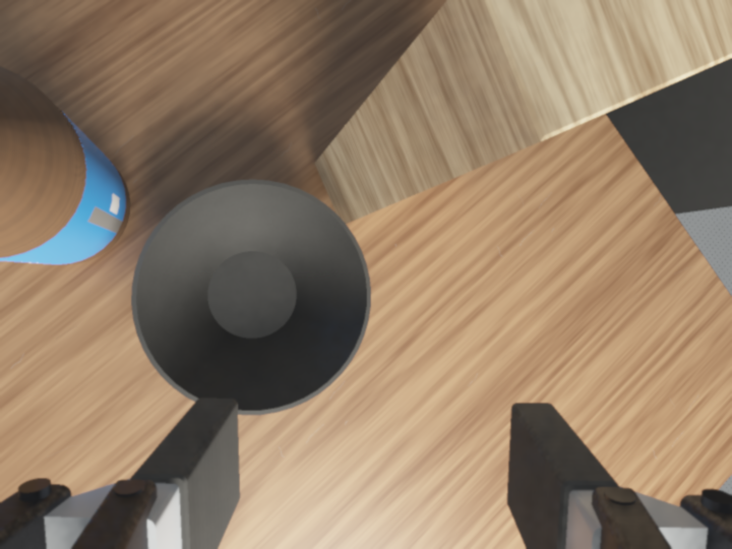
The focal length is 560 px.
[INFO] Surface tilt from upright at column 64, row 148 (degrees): 28°
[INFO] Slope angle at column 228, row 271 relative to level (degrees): 0°
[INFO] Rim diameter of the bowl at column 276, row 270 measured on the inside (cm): 10.3 cm
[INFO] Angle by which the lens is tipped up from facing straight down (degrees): 14°
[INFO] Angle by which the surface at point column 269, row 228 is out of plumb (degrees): 38°
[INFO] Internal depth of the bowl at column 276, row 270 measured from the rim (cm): 4.0 cm
